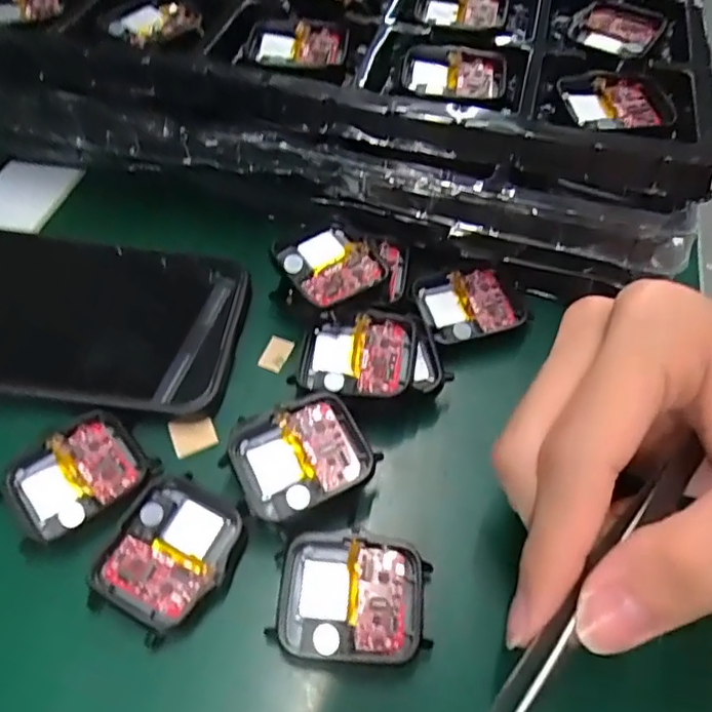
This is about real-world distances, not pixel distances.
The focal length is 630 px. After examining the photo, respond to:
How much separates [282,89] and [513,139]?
3.53 inches

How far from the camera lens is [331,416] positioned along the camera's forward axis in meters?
0.217

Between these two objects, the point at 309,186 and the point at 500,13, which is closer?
the point at 309,186

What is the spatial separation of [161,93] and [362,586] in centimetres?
20.7

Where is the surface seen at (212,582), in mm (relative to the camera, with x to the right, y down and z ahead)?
(-44, 69, 192)

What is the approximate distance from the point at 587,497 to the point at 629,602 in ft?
0.084

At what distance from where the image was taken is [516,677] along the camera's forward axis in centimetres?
15.0

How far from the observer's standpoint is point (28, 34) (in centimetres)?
25.7

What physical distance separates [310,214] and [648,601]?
7.88 inches

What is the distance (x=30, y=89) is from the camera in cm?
26.7

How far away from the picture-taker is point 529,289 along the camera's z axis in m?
0.273

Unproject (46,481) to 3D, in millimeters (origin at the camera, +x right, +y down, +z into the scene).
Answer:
(-105, 43, 212)

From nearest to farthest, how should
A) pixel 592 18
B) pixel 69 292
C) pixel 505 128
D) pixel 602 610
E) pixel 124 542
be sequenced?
pixel 602 610, pixel 124 542, pixel 505 128, pixel 69 292, pixel 592 18

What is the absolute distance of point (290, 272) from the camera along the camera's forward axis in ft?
0.805

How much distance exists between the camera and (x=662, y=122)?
9.65 inches

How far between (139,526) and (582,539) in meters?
0.135

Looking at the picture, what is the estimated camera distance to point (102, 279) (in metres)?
0.260

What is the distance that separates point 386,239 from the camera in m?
0.262

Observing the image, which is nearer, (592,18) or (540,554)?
(540,554)

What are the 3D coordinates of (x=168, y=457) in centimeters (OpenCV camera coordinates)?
(-6.7, 3.6, 22.6)

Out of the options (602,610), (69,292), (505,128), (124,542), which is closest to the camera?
(602,610)

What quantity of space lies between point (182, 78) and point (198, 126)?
0.019m

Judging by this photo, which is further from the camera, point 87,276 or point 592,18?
point 592,18
